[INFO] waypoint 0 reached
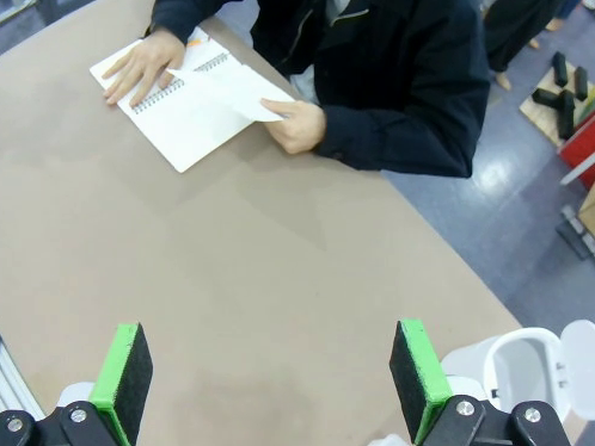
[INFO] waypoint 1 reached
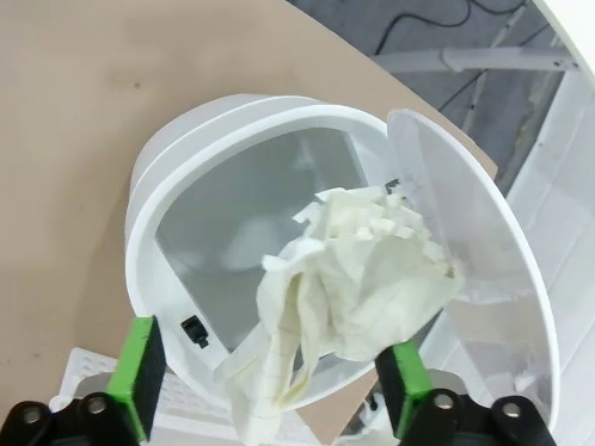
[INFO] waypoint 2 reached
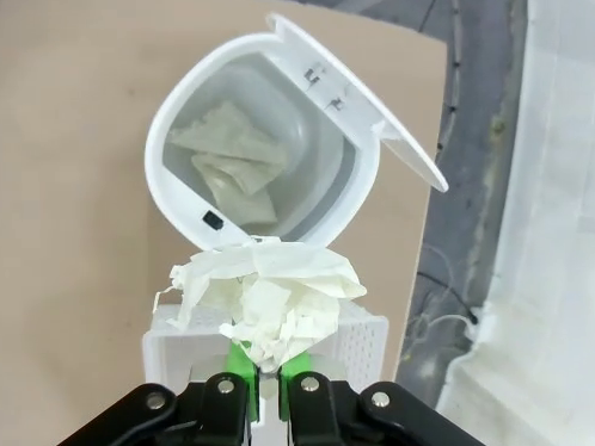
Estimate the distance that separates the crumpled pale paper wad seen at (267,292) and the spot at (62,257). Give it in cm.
30.1 cm

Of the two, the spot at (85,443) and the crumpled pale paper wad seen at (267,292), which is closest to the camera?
The spot at (85,443)

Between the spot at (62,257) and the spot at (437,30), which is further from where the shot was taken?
The spot at (437,30)

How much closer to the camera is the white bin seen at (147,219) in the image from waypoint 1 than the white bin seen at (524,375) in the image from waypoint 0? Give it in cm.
36.7 cm

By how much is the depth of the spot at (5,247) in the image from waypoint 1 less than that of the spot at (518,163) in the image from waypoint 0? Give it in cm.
161.6 cm

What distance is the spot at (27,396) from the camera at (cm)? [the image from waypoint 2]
36.1 cm

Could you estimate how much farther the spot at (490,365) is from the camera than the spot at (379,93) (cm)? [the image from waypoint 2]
112.4 cm

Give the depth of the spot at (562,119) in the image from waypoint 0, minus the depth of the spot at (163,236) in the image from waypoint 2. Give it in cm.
159.1 cm

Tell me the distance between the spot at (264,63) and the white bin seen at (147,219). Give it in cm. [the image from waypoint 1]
16.7 cm

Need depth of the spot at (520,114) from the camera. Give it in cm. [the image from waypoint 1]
151.7 cm

